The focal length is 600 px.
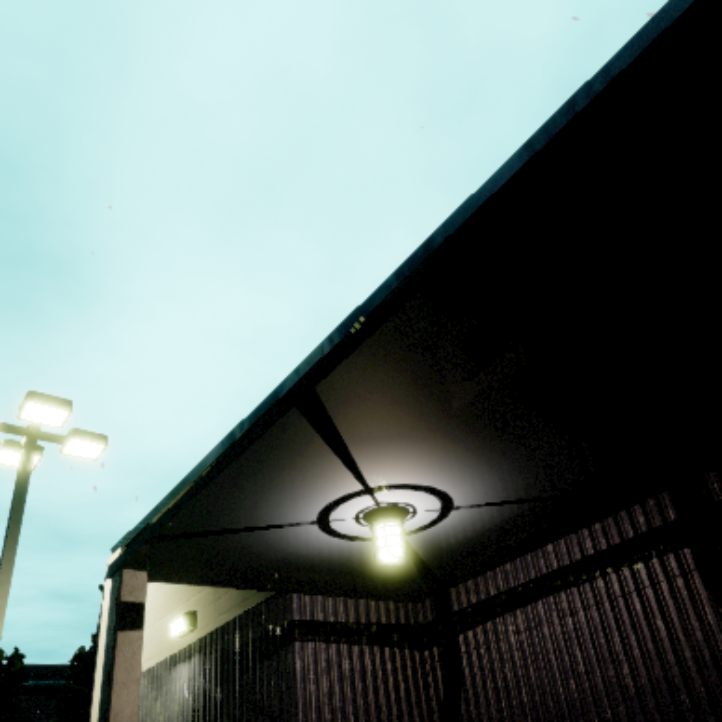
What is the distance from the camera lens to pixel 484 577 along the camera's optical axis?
23.0ft

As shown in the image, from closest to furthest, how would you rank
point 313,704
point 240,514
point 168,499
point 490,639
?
point 240,514 → point 313,704 → point 490,639 → point 168,499

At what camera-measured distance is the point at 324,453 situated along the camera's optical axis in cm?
427

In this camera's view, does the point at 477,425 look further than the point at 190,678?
No

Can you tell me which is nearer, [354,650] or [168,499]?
[354,650]

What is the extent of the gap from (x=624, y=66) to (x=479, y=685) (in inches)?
256

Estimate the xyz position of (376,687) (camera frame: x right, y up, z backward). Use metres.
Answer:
(0.17, -3.94, -6.66)

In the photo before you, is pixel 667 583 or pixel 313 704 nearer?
pixel 667 583

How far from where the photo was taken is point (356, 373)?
3.57 m

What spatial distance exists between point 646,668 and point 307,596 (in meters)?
3.82

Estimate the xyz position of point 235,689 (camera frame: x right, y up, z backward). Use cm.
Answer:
(-156, -409, -707)

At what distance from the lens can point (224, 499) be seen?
15.4 ft

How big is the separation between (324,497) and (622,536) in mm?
3234

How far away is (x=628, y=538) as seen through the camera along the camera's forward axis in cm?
570

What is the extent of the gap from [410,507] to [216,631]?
14.2 ft

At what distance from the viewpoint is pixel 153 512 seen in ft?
35.4

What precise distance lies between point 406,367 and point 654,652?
13.2 ft

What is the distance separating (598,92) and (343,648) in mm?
6275

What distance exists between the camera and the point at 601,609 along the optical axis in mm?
5643

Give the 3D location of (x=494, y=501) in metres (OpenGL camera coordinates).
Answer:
(1.23, -1.32, -5.28)

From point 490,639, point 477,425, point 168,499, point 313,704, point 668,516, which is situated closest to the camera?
point 477,425

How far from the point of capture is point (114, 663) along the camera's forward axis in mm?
5060

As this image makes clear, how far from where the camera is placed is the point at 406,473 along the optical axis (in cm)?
465
